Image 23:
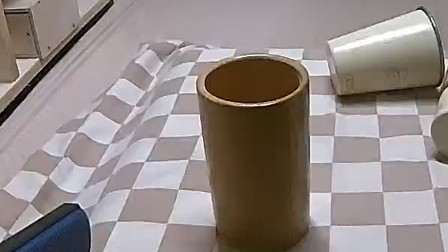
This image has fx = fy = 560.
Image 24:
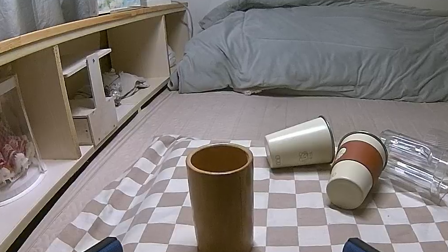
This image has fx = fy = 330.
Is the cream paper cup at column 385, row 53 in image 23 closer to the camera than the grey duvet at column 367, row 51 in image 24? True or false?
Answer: True.
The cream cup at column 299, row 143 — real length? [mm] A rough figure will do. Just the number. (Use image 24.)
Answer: 113
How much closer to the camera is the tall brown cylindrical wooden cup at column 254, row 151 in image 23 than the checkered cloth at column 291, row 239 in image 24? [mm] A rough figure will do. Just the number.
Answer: 66
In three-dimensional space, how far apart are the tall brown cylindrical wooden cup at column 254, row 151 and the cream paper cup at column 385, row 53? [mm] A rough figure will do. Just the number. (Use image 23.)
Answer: 236
